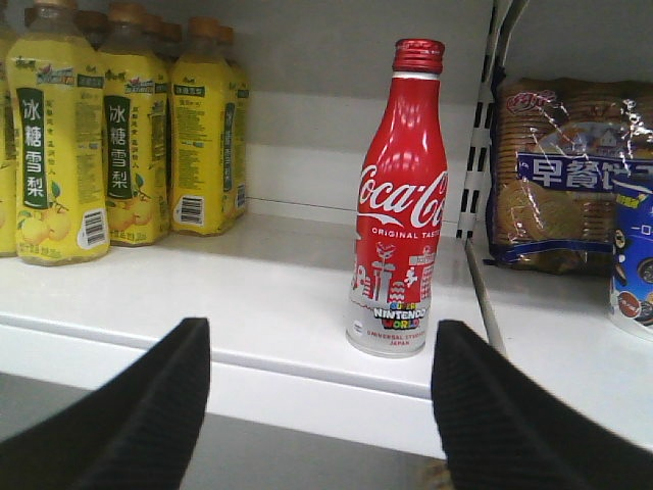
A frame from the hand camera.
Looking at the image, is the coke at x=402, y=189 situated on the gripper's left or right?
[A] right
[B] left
[A]
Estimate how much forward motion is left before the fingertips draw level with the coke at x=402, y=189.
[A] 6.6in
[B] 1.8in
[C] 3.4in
[A]
